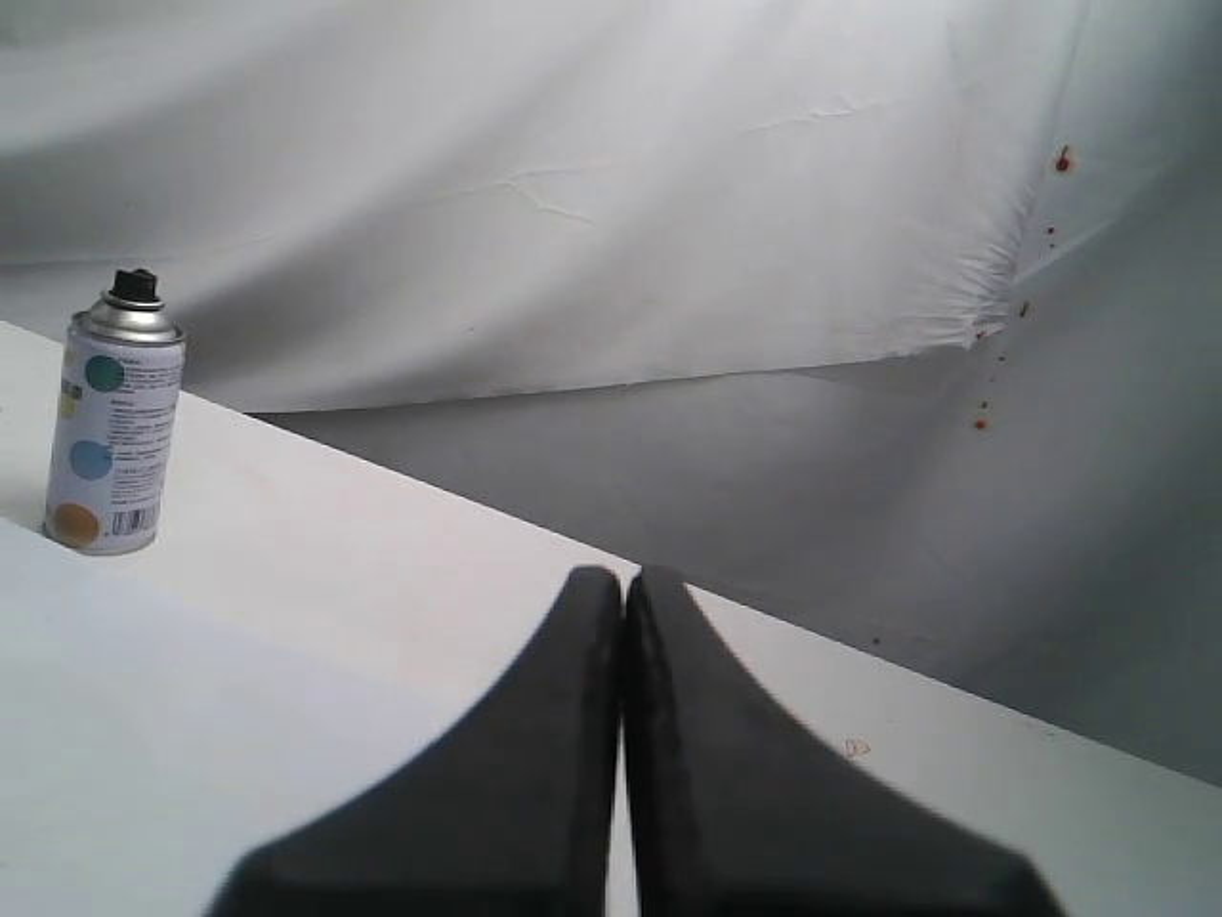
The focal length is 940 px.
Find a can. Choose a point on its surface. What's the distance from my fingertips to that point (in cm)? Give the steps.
Where the fingertips would meet: at (622, 683), depth ≈ 12.0 cm
Can: at (113, 430), depth ≈ 50.9 cm
Ahead = object depth - fingertip depth = 50.9 - 12.0 = 38.9 cm
Right of the fingertips ≈ -26.8 cm
Down from the fingertips ≈ -2.7 cm
Total distance = √(ahead² + right² + down²) = √(38.9² + (-26.8)² + (-2.7)²) = 47.3 cm
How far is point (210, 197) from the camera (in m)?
1.054
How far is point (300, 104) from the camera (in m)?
1.000
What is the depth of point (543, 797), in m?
0.065
